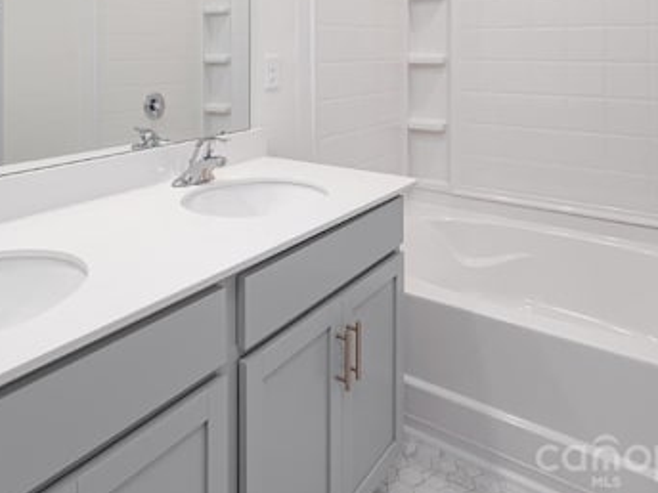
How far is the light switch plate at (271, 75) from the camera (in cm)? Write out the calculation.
Opposite edges: (272, 53), (271, 91)
Physical span ≈ 13.7 cm
Span in pixels = √((272 - 271)² + (91 - 53)²) = 38 px
Focal length ≈ 620 px
Distance from the camera = focal length · physical span / span in pixels = 620 · 13.7 / 38 = 223.5 cm
